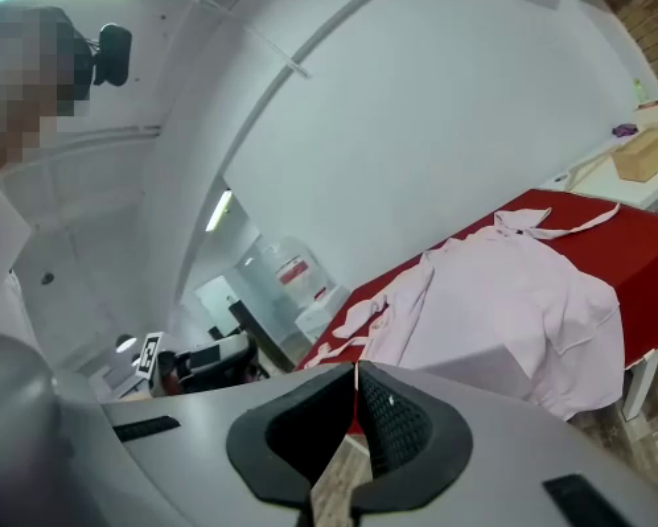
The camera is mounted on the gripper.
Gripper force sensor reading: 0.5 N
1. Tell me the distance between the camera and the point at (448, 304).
around 45.5 cm
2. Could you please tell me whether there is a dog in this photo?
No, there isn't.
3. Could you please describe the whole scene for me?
The view is tilted and shows a room with white walls, with a dark gripper in the foreground. A pale garment or apron-like cloth with long straps lies over a red-covered table. A water dispenser with a large bottle and some other equipment can be seen in the background, and a person's blurred head is at the upper left.
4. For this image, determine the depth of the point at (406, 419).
around 6.2 cm
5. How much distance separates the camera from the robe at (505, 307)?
around 29.9 cm
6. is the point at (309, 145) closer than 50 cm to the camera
no
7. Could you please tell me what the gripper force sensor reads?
The gripper force sensor reads 0.5 N.
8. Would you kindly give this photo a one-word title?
Laundry
